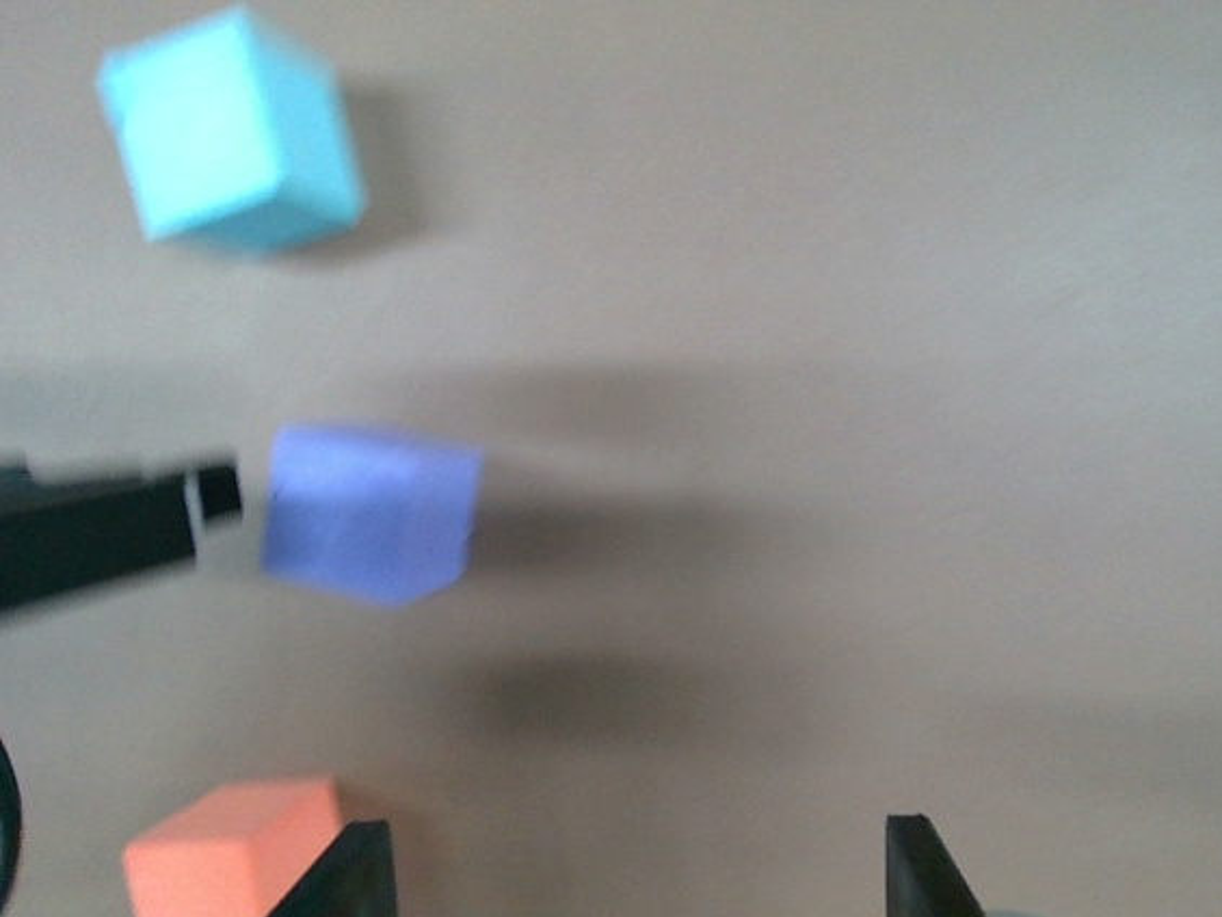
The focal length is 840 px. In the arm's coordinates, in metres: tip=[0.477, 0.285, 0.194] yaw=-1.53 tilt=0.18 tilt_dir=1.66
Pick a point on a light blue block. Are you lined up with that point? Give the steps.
Light blue block: pixel (223, 113)
Spot straight below the gripper: (749, 605)
Gap right in the image ≈ -0.185 m
Gap up in the image ≈ 0.193 m
Image right, in the arm's axes = (cos(yaw), sin(yaw)) = (cos(-1.53), sin(-1.53)) = (0.041, -0.999)
Image up, in the arm's axes = (-sin(yaw), cos(yaw)) = (0.999, 0.041)
Move = gap right * image right + gap up * image up = -0.185 * (0.041, -0.999) + 0.193 * (0.999, 0.041) = (0.185, 0.193) m
New position = tip + move = (0.477, 0.285) + (0.185, 0.193) = (0.662, 0.478) m
Length of the move = sqrt(0.185^2 + 0.193^2) = 0.267 m
Lined up (within 0.02 m)? 0.267 >= 0.02, so no
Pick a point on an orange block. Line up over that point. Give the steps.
Orange block: pixel (223, 859)
Spot straight below the gripper: (749, 605)
Gap right in the image ≈ -0.206 m
Gap up in the image ≈ -0.095 m
Image right, in the arm's axes = (cos(yaw), sin(yaw)) = (cos(-1.53), sin(-1.53)) = (0.041, -0.999)
Image up, in the arm's axes = (-sin(yaw), cos(yaw)) = (0.999, 0.041)
Move = gap right * image right + gap up * image up = -0.206 * (0.041, -0.999) + (-0.095) * (0.999, 0.041) = (-0.103, 0.202) m
New position = tip + move = (0.477, 0.285) + (-0.103, 0.202) = (0.374, 0.487) m
Length of the move = sqrt((-0.103)^2 + 0.202^2) = 0.227 m
Lined up to begin with (within 0.02 m)? 0.227 >= 0.02, so no
